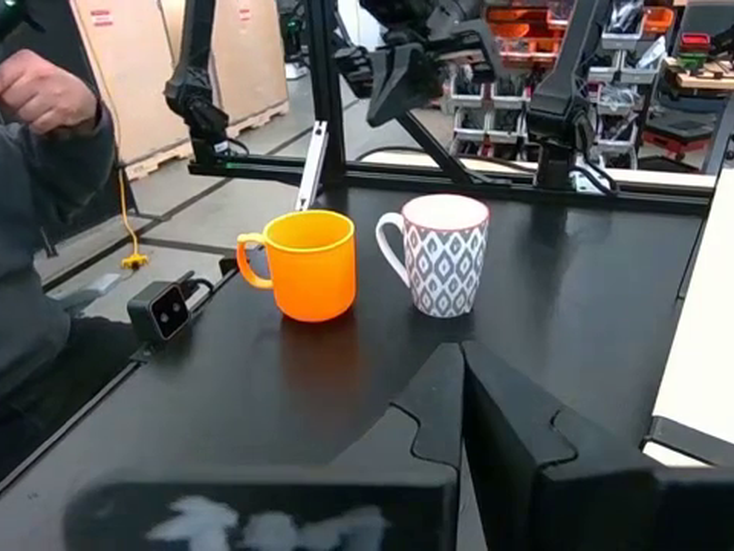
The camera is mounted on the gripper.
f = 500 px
Q1. Please report the distance between the lens and the point at [220, 238]. Measure in feet.
A1. 8.4 feet

Q2. Please report the distance between the lens and the point at [123, 202]. Measure in feet.
A2. 9.5 feet

Q3. Please report the distance between the lens and the point at [318, 103]. Measure in feet.
A3. 2.5 feet

Q4. Please report the distance between the lens and the point at [245, 192]. Measure in feet.
A4. 10.2 feet

Q5. Please report the distance between the lens and the point at [101, 234]. Measure in feet.
A5. 8.9 feet

Q6. Please report the distance between the lens and the point at [410, 63]. Measure in feet.
A6. 1.5 feet

Q7. The point at [101, 51]: less than 7 feet from camera? Yes or no?
A7. no

